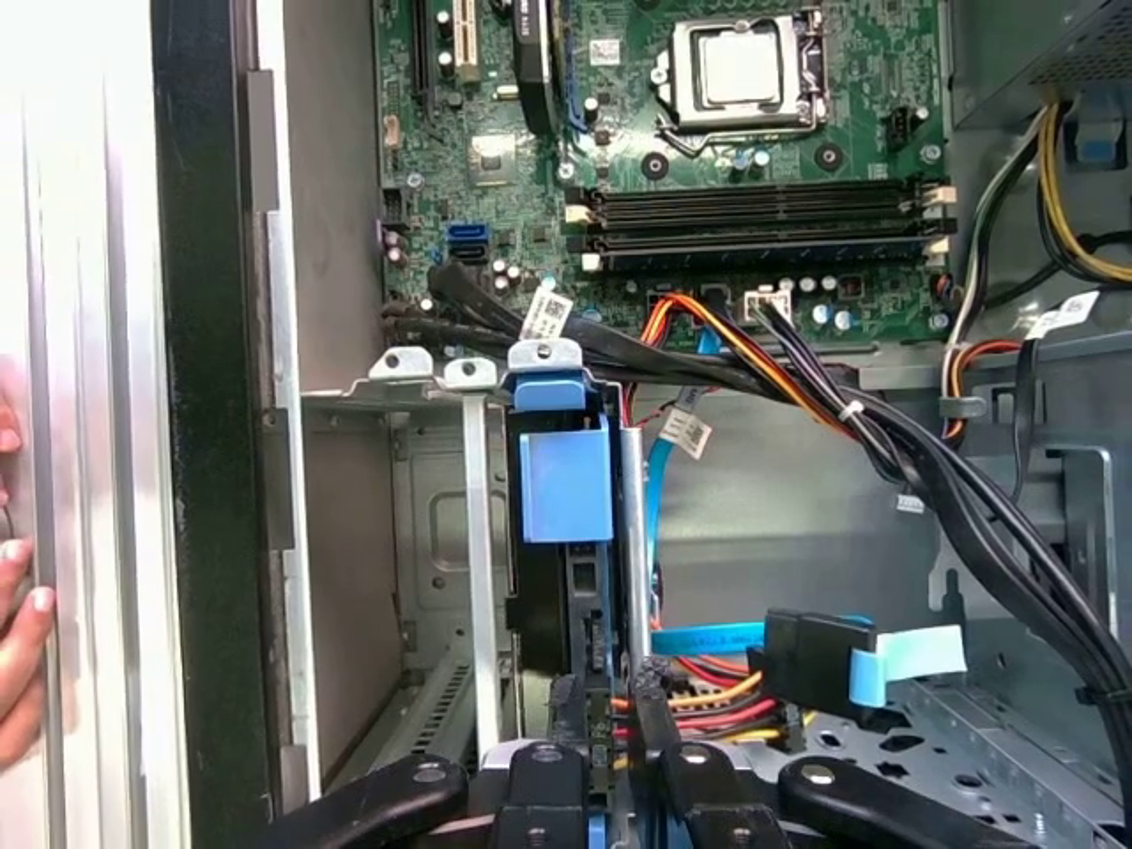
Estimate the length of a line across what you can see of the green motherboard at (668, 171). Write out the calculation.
True size: about 24.5 cm
Endpoints: (381, 171), (945, 171)
Size in the image = 945 - 381 = 564 px
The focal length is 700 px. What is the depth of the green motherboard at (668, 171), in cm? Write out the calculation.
Distance from the camera = focal length * true size / size in the image = 700 * 24.5 / 564 = 30.4 cm
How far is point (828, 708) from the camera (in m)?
0.106
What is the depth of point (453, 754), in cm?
21.7
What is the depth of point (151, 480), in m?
0.331
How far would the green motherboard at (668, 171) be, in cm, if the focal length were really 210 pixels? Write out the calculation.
Distance from the camera = focal length * true size / size in the image = 210 * 24.5 / 564 = 9.1 cm
